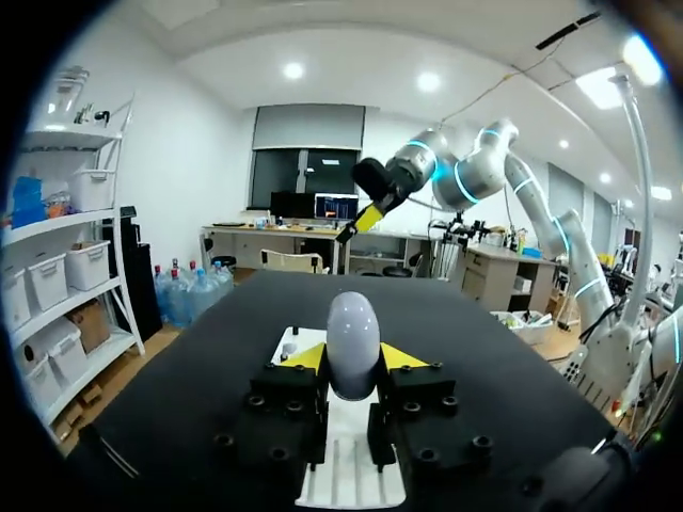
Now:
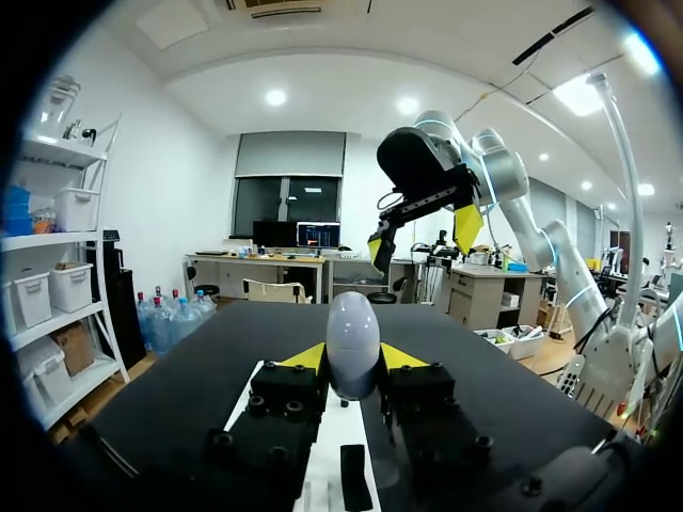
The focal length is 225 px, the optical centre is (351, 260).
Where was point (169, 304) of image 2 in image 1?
[186, 276]
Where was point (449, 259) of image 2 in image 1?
[466, 238]
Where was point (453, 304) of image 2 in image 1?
[466, 283]
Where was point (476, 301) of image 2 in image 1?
[489, 282]
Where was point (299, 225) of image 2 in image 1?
[317, 197]
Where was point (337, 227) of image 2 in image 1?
[355, 200]
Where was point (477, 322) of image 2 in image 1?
[489, 303]
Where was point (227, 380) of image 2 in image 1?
[255, 347]
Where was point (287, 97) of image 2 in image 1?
[304, 72]
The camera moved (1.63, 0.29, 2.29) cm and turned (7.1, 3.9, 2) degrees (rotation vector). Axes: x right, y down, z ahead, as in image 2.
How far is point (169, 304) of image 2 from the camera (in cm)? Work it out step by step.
In image 1: (186, 276)
Lens distortion: too large to triangulate
Depth by eye: about 134.5 cm
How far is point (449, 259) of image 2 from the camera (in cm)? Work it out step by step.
In image 1: (466, 238)
Lens distortion: too large to triangulate
Depth by eye: about 195.3 cm
